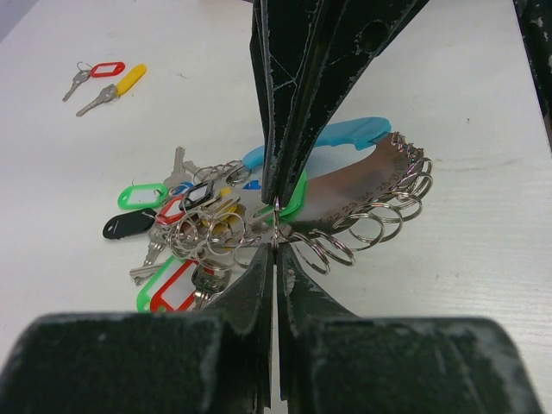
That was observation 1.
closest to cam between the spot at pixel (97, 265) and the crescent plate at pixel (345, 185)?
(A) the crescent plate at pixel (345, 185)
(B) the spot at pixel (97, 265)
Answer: A
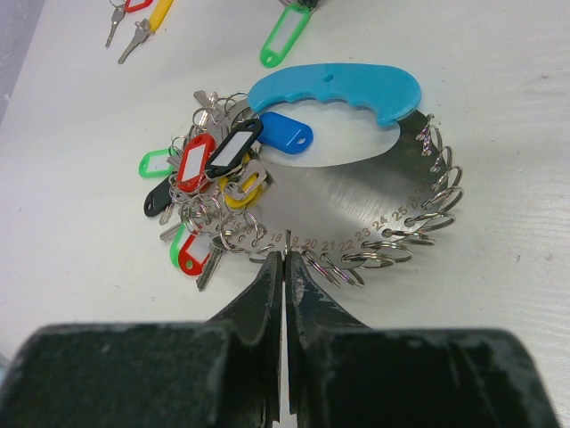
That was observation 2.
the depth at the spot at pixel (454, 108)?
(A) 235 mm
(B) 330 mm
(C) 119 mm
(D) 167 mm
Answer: D
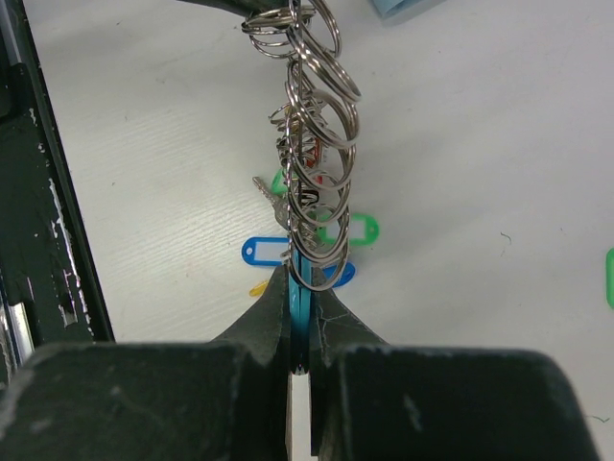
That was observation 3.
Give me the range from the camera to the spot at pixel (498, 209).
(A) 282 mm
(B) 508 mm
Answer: A
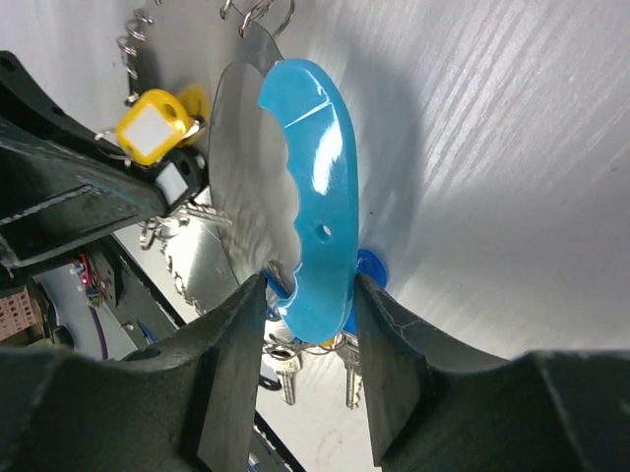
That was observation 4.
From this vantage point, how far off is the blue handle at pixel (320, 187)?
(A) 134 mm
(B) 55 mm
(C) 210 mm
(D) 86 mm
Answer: A
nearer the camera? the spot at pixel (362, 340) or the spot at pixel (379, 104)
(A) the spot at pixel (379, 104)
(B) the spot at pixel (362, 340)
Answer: B
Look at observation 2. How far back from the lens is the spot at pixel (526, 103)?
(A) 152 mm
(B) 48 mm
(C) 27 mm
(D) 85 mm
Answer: A
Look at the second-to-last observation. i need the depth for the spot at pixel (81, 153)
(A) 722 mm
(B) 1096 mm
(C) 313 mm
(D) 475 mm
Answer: C
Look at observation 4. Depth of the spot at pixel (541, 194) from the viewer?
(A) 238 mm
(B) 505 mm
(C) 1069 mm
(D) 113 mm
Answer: D
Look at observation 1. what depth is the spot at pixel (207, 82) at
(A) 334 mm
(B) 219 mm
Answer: A
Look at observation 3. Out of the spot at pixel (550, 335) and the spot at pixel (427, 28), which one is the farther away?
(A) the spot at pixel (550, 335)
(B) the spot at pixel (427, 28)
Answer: B
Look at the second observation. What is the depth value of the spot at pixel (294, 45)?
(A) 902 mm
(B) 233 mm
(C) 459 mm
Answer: B
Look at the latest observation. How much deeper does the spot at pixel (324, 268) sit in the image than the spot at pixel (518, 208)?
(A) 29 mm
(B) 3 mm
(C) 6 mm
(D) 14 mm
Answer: A
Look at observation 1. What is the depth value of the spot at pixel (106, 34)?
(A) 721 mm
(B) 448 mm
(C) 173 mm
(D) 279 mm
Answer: B
